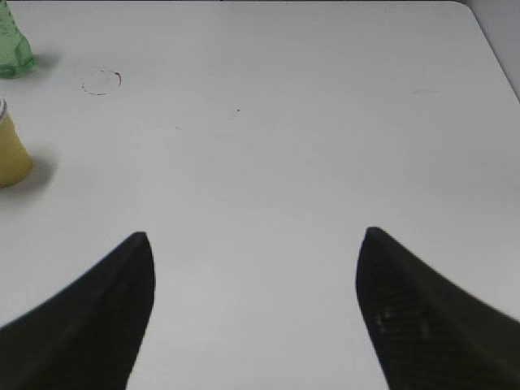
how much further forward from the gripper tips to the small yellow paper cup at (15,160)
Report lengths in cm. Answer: Looks like 29.1 centimetres.
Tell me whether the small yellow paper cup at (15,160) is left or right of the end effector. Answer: It's left for the small yellow paper cup at (15,160).
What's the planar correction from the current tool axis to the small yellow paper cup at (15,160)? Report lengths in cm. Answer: To line the gripper up with the small yellow paper cup at (15,160) in its own frame, it should move 24.4 centimetres left and 7.9 centimetres down.
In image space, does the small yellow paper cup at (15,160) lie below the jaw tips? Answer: No.
